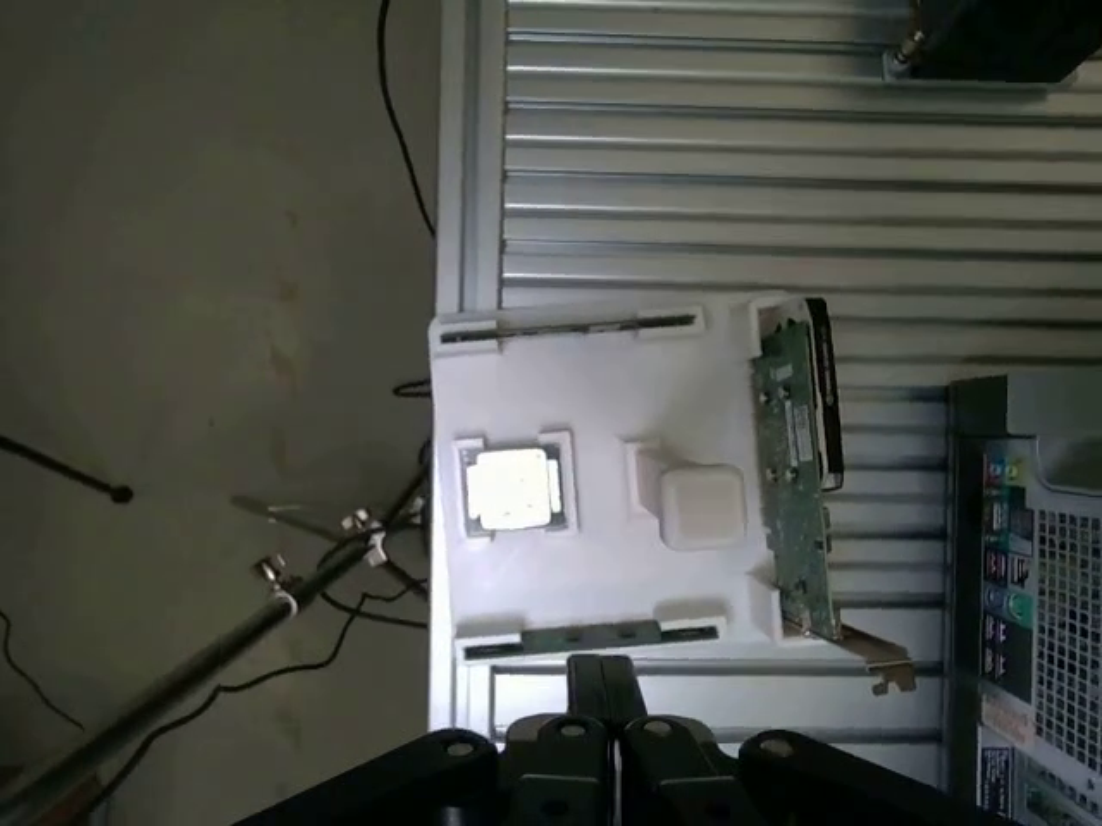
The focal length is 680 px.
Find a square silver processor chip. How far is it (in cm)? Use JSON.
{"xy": [510, 482], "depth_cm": 36.5}
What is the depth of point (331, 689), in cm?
124.3
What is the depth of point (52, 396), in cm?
126.0
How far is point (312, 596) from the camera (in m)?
0.603
